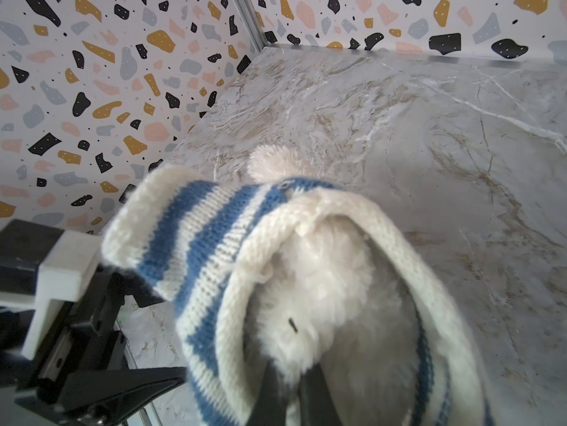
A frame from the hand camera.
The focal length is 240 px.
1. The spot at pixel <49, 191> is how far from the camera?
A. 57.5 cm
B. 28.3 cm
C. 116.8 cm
A
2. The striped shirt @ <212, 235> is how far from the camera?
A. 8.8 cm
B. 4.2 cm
A
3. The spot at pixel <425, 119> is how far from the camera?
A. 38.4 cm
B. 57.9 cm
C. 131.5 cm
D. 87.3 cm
A
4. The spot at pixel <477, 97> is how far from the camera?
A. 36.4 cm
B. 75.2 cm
A
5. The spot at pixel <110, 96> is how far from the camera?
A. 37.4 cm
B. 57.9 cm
B
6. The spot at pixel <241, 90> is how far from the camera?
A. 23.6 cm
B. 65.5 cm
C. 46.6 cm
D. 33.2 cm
B
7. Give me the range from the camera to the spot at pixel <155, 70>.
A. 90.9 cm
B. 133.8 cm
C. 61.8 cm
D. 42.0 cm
C
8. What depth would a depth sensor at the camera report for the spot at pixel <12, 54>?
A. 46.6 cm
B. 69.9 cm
A
